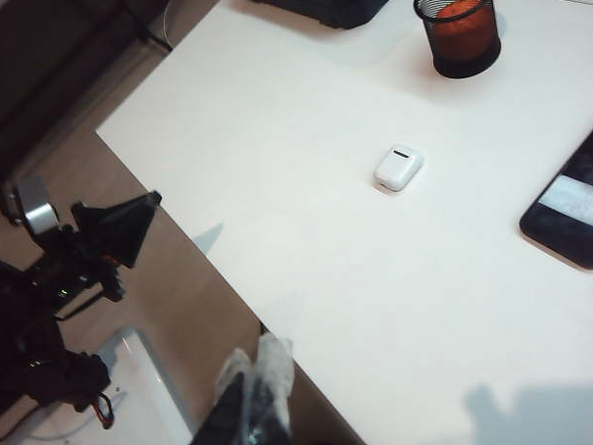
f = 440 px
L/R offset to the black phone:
right by 10.2 inches
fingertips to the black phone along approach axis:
11.8 inches
